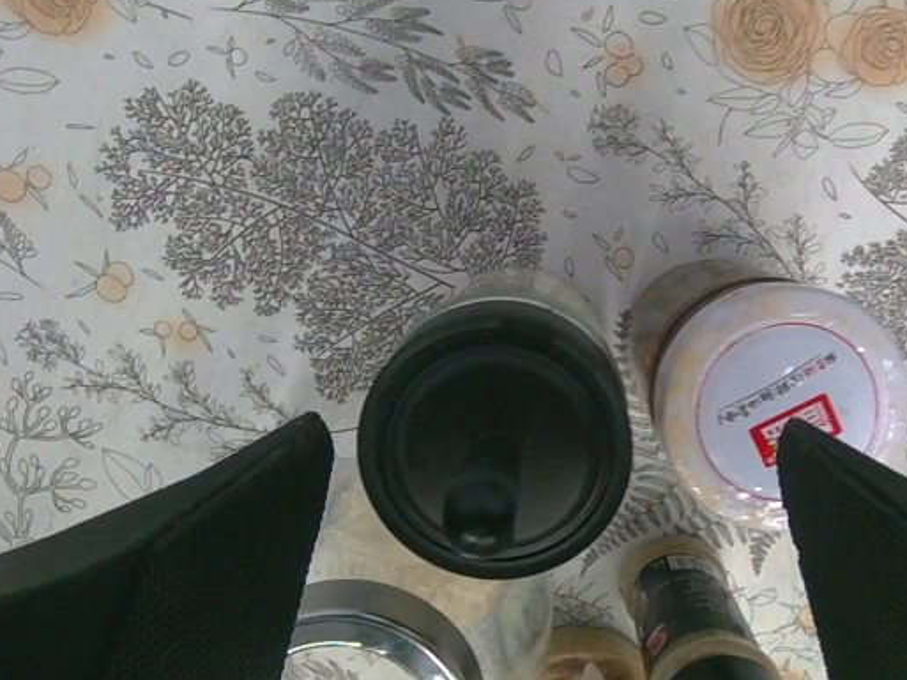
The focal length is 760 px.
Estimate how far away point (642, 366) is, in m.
0.27
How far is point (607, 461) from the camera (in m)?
0.17
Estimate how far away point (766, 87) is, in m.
0.26
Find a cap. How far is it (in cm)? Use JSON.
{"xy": [494, 440], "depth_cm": 15.5}
